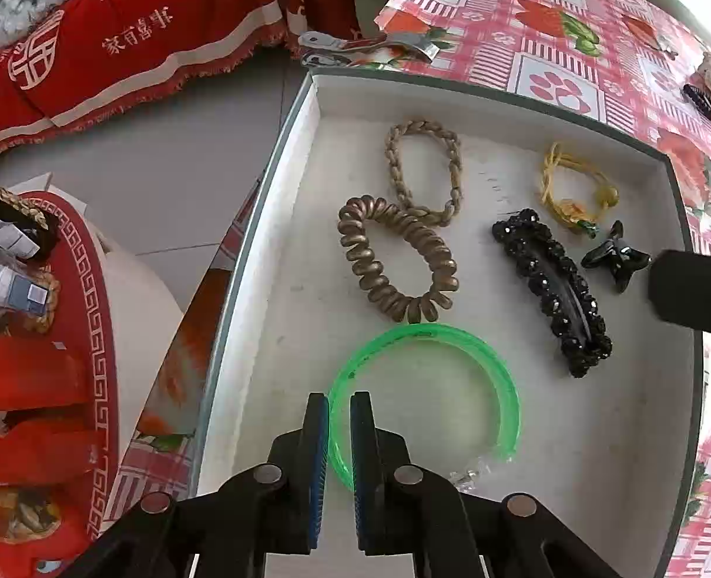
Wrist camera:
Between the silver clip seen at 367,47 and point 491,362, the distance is 0.225 meters.
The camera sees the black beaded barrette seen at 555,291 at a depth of 0.145 meters.
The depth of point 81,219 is 0.430 meters.
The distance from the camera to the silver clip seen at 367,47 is 0.221 meters.
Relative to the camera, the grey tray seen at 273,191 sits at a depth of 0.145 meters.
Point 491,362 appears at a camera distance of 0.138 meters.
